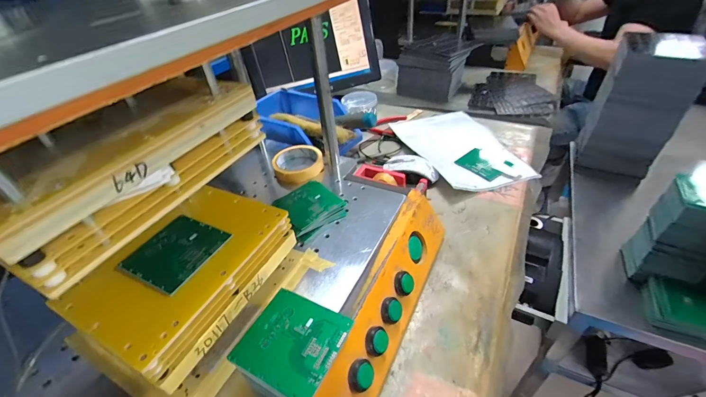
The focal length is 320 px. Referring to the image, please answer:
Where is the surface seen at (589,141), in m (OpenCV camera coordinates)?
(0.556, -0.133, 0.758)

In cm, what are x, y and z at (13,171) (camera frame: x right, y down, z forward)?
(-21.2, -1.7, 20.2)

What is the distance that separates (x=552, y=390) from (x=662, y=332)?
724mm

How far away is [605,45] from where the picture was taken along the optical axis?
3.251ft

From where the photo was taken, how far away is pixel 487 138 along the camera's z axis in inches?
29.96

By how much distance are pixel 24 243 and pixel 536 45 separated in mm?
1429

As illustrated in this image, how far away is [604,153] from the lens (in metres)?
0.76

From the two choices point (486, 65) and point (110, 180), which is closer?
point (110, 180)

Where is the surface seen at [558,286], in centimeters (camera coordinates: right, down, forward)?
(38.7, 16.5, 60.7)

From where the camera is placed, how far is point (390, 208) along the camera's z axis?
0.49 meters

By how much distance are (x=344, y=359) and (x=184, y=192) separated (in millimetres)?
236

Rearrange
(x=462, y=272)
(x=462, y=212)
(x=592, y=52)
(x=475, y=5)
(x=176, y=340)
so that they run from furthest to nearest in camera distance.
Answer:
(x=475, y=5) → (x=592, y=52) → (x=462, y=212) → (x=462, y=272) → (x=176, y=340)

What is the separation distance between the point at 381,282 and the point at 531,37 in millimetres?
1205

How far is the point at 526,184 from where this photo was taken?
644 millimetres

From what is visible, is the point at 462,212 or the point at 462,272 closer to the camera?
the point at 462,272

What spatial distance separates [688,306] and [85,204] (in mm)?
774

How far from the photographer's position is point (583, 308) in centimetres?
56.2

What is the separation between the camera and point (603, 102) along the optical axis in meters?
0.72

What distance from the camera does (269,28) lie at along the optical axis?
26.5cm

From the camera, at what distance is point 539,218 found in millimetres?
761

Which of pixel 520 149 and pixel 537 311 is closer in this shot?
pixel 537 311

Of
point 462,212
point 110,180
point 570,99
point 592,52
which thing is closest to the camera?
point 110,180

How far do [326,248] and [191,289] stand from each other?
0.601 feet
